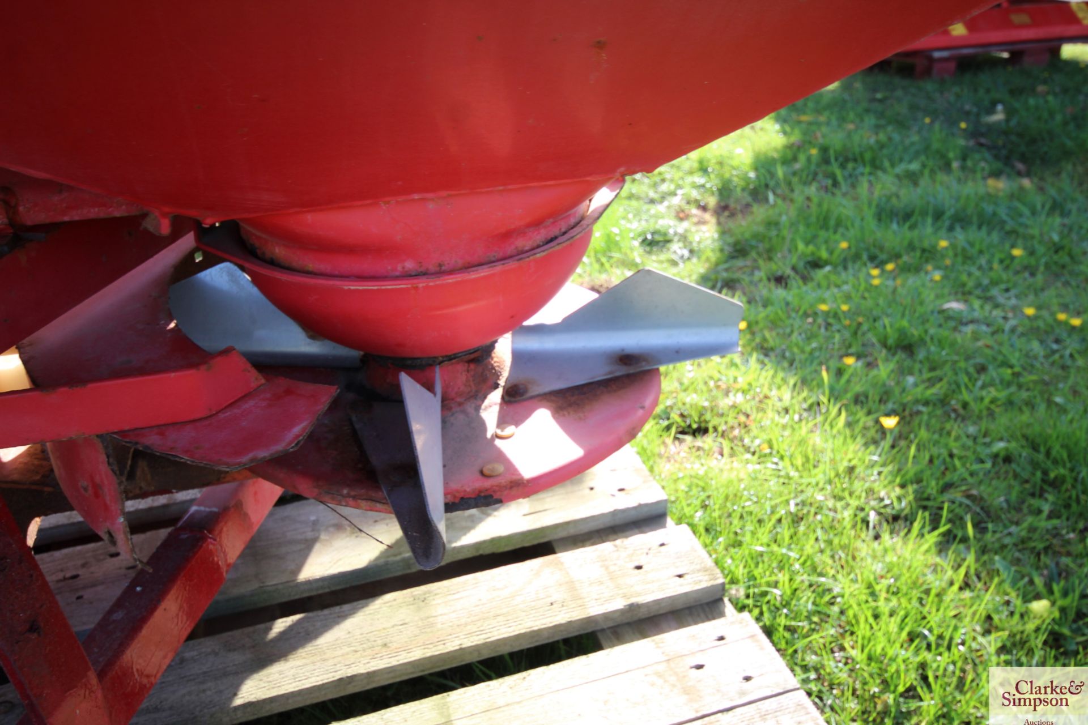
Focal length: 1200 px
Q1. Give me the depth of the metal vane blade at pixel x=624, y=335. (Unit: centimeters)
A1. About 113.3 cm

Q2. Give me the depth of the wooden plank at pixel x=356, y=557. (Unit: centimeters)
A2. About 123.3 cm

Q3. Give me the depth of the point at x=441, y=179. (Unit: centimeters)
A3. About 83.0 cm

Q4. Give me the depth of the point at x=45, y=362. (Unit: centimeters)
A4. About 95.7 cm

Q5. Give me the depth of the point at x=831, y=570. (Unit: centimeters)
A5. About 130.1 cm

